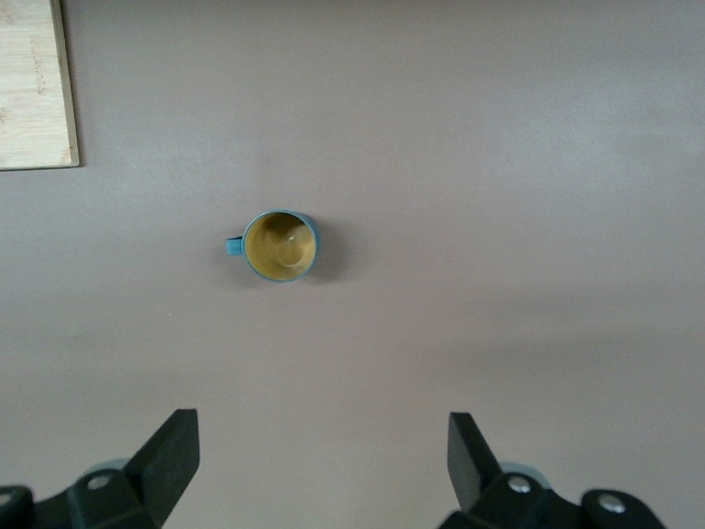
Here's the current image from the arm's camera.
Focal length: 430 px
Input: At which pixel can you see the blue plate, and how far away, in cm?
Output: no blue plate in view
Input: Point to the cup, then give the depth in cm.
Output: x=280, y=246, 57 cm
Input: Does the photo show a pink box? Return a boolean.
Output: false
